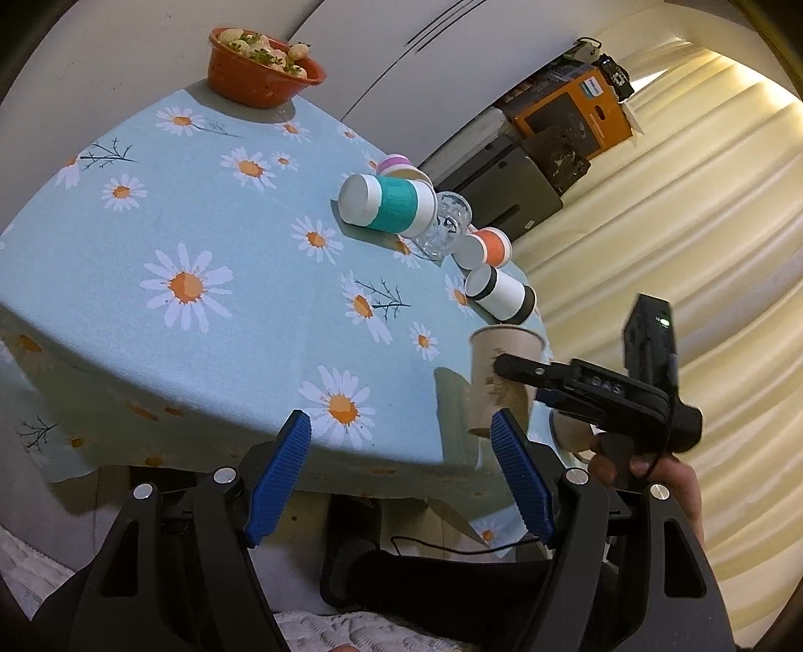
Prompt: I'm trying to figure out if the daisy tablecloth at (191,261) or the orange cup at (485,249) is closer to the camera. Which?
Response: the daisy tablecloth

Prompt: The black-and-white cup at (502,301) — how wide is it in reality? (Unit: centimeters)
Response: roughly 6.0 centimeters

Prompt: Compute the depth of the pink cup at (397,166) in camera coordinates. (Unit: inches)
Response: roughly 13.3 inches

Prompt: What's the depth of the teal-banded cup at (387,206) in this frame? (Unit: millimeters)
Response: roughly 292 millimeters

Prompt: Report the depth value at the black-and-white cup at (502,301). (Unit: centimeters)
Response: roughly 41.8 centimeters

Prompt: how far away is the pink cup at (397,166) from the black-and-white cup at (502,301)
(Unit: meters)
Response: roughly 0.230 meters

